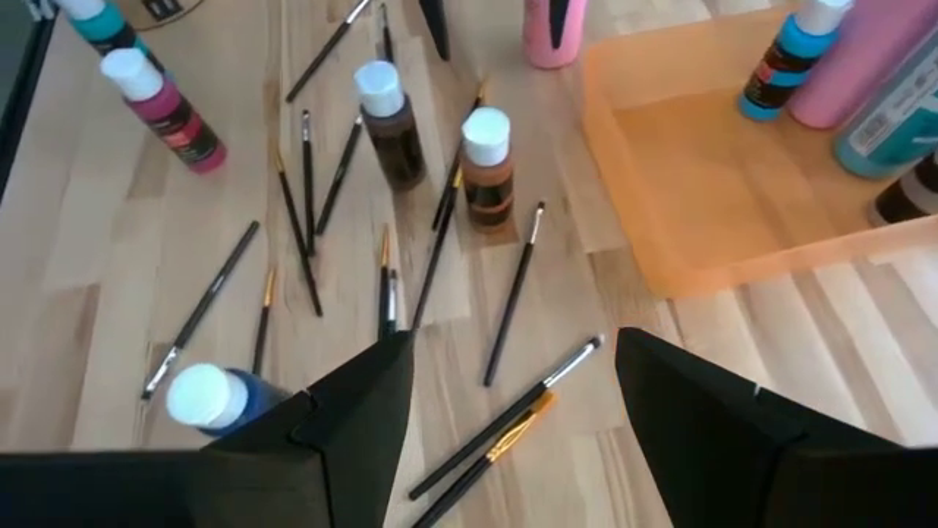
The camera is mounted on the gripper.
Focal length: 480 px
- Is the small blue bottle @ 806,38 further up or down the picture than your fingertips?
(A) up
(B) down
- A
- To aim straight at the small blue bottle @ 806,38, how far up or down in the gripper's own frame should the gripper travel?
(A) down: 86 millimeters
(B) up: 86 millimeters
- B
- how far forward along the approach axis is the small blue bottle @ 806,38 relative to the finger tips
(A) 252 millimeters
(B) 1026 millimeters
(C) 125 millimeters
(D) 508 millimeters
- A
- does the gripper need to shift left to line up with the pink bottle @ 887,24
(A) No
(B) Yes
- A
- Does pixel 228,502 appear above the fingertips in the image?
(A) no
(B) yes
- A
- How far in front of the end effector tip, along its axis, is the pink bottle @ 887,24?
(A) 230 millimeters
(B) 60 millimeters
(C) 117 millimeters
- A
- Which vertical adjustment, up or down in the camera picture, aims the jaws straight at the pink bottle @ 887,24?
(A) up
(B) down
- A
